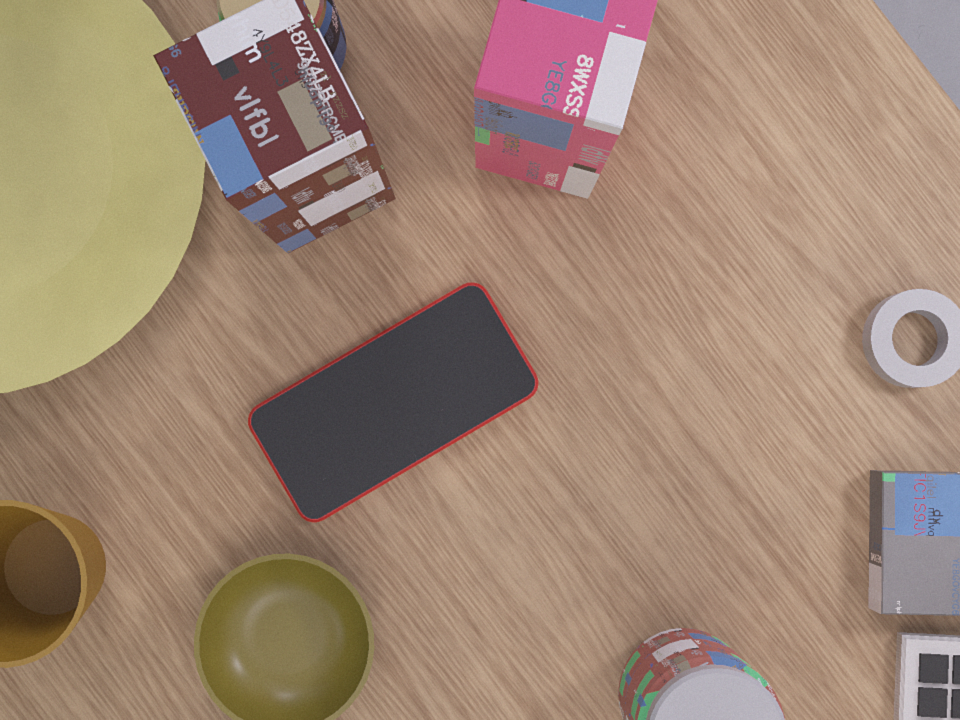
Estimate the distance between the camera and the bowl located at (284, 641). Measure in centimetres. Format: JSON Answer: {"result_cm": 82.3}
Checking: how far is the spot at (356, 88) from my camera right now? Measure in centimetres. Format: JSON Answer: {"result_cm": 84.0}
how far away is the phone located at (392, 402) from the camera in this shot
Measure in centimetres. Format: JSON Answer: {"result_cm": 82.4}
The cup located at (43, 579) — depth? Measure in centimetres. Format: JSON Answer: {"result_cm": 82.4}
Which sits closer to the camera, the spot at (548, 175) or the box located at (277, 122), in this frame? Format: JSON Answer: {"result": "box located at (277, 122)"}
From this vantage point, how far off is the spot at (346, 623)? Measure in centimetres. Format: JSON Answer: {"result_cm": 81.9}
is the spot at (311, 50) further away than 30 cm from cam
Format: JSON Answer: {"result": true}
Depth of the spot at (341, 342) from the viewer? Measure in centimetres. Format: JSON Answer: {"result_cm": 83.4}
